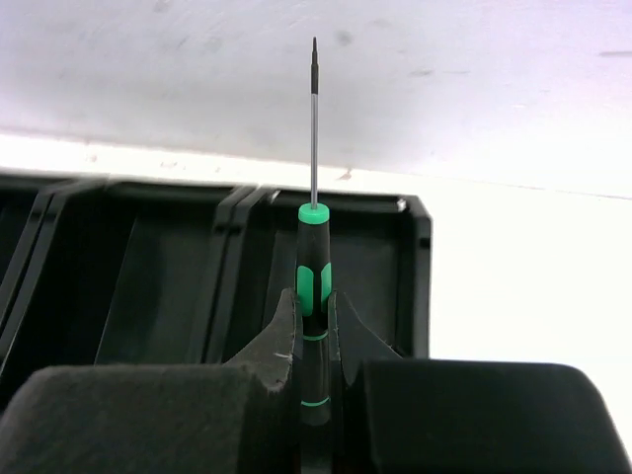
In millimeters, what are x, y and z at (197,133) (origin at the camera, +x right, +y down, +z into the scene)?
(-101, -87, 318)

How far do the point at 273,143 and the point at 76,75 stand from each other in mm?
147

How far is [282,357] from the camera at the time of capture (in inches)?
3.28

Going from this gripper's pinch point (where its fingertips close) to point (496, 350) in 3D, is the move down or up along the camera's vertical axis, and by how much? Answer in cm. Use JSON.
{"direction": "down", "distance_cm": 5.5}

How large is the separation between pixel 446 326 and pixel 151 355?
0.217 metres

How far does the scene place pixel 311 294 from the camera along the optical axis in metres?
0.130

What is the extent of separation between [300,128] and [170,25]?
0.108 meters

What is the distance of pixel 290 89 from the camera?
0.834 feet

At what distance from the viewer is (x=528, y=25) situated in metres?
0.189

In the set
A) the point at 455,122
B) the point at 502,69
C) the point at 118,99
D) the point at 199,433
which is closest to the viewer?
the point at 199,433

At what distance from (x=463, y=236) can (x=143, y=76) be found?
0.859ft

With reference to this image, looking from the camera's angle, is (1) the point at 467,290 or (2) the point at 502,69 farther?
(1) the point at 467,290

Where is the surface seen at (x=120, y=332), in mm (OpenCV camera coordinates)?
(-150, 69, 289)

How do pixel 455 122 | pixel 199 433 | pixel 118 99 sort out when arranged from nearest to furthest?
pixel 199 433, pixel 455 122, pixel 118 99

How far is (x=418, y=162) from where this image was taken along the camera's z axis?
0.308 m

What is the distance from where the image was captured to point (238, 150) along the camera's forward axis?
1.085ft

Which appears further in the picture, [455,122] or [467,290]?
[467,290]

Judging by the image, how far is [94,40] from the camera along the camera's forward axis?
0.241 metres

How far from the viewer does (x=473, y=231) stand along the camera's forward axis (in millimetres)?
308

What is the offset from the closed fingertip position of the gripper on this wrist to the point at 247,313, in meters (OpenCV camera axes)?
(-0.043, 0.022, 0.092)

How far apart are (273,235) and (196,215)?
62 mm

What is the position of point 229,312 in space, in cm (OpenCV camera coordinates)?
(-5.1, 4.0, 21.5)

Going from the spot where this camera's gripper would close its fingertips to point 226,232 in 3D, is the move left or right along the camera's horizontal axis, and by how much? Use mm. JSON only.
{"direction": "left", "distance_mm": 54}

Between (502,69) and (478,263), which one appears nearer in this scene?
(502,69)

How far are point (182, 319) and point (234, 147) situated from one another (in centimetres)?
14.6

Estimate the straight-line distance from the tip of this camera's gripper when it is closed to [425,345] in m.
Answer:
0.086

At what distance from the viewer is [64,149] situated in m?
0.355
